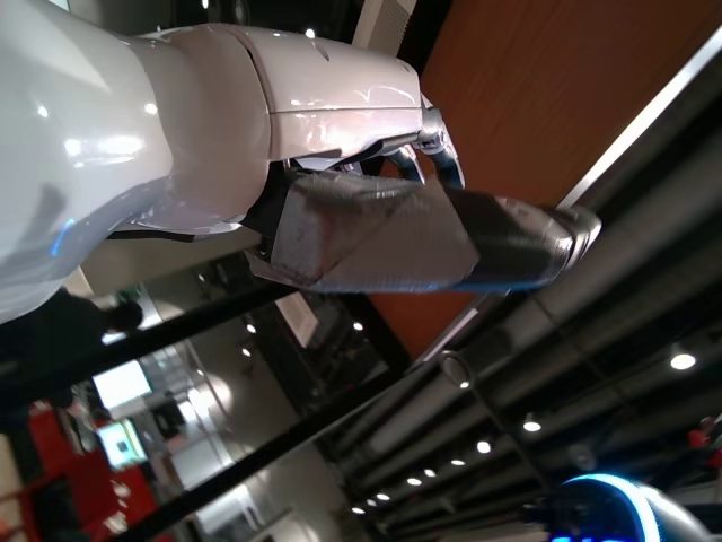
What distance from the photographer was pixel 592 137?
1.451 ft

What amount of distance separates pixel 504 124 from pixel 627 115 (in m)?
0.14

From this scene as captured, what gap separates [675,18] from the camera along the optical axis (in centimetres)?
36.3

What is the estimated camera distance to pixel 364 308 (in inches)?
37.39

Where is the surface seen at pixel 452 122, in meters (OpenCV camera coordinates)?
(0.108, -0.198, 0.591)

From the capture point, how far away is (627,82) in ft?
1.32

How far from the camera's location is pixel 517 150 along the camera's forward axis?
522 mm

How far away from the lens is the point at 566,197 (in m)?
0.48

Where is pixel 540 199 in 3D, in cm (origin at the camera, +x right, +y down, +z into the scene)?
(19.5, -8.3, 51.2)

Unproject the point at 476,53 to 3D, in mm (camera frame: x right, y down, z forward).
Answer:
(125, -260, 529)

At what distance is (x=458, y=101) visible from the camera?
1.882ft

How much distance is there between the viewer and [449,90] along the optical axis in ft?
1.91

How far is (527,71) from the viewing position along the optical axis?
0.48m
